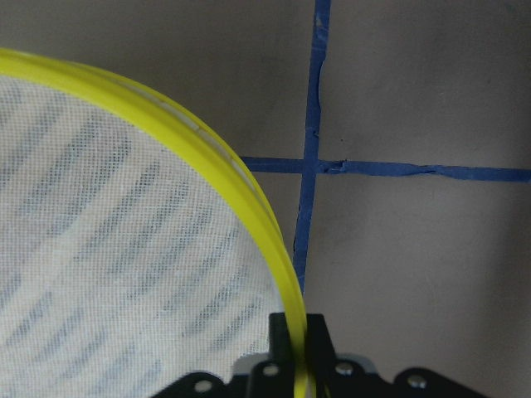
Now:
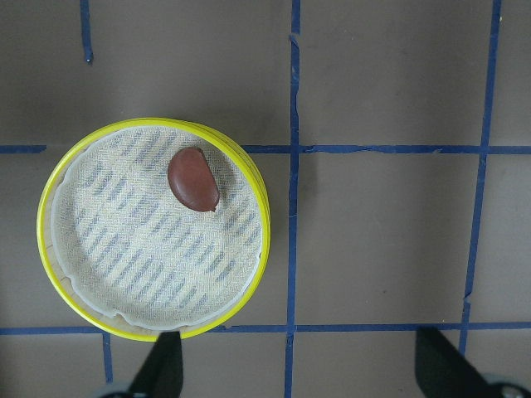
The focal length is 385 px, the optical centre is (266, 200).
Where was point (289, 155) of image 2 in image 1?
[299, 176]
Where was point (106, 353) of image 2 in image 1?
out of view
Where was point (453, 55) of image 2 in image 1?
out of view
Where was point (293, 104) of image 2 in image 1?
[313, 85]
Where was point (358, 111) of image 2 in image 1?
[422, 106]
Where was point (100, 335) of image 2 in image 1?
out of view
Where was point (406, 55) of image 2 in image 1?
[512, 13]
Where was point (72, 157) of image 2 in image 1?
out of view
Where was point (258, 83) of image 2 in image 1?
[252, 41]
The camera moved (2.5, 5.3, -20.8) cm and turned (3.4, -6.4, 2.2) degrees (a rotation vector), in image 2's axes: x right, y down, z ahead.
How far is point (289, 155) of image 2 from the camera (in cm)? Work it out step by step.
In image 1: (299, 176)
Lens distortion: small
With the camera's turn undone = (299, 176) rotated by (-3.4, 6.4, -2.2) degrees = (342, 197)
Shift in x = 342 - 289 = 53 px
Pixels from centre = 342 - 266 = 76 px
Depth = (focal length · move right - pixels from centre · move ahead) / shift = (385 · 2.5 - 76 · (-20.8)) / 53 = (962.5 - (-1580.8)) / 53 = 2543.3 / 53 = 48.0 cm
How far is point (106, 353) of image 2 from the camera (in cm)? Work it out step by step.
In image 1: out of view, so can't triangulate
Depth by eye ≈ 51.6 cm
